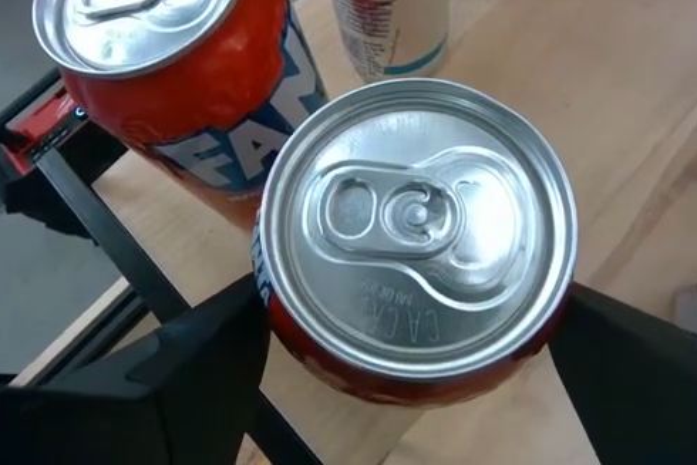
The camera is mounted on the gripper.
1. What does the orange can at x=420, y=238 measure across?
Around 2.3 inches across.
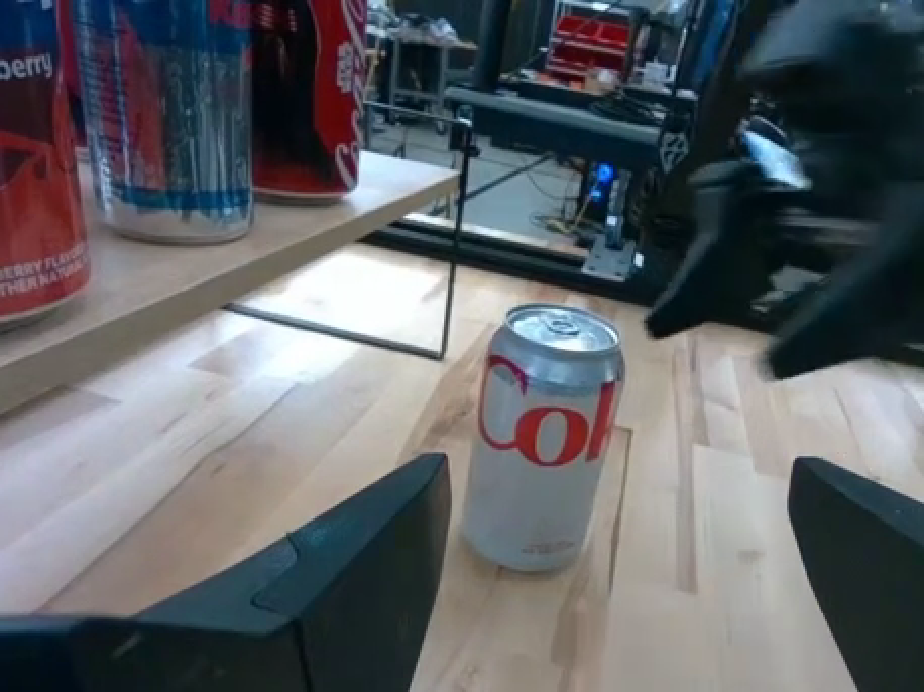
2. What does the can at x=541, y=436 measure across?
Around 2.4 inches across.
